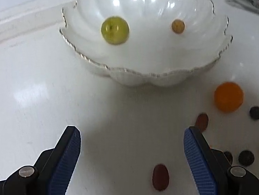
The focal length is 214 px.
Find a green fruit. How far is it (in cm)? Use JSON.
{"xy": [114, 30], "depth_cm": 34.9}
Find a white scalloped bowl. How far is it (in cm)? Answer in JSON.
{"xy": [159, 79], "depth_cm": 26.3}
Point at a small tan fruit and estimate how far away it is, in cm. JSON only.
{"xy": [178, 26], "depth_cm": 39.5}
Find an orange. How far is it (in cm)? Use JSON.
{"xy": [229, 97], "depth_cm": 28.0}
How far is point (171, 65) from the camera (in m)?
0.347
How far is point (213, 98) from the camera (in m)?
0.313
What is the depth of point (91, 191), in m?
0.216
